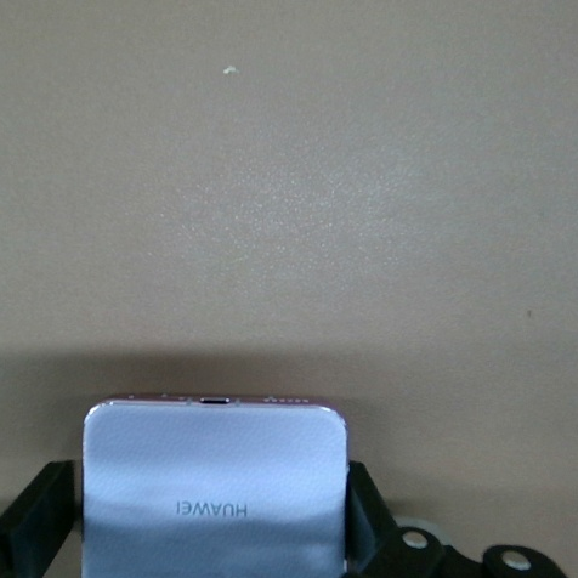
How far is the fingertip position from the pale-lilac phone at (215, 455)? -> 0.04 m
